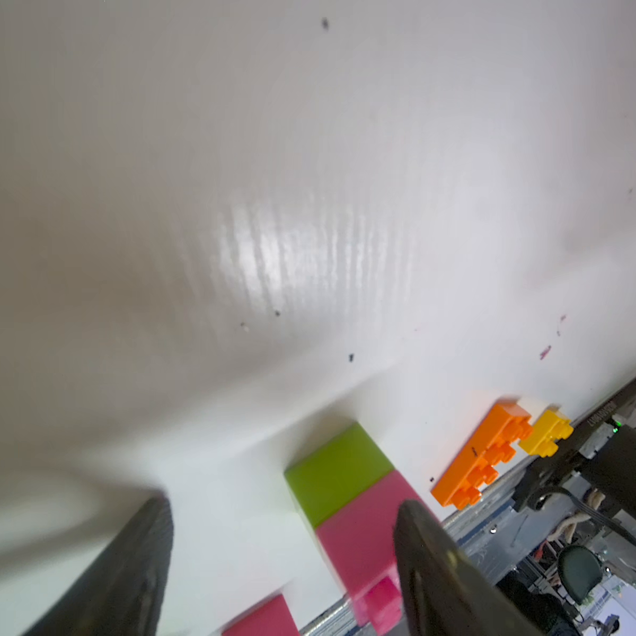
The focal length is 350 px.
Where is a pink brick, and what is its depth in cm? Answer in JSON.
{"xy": [354, 535], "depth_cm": 10.2}
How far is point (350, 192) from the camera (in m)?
0.072
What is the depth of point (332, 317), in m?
0.091
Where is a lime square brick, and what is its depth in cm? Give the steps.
Position in the image: (346, 465)
Edge pixels: (298, 501), (374, 443)
Span in pixels = √((374 - 298)² + (501 - 443)²) = 96 px
True span ≈ 3.0 cm
Distance = focal length · true span / span in pixels = 350 · 3.0 / 96 = 10.9 cm
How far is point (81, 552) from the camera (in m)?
0.090
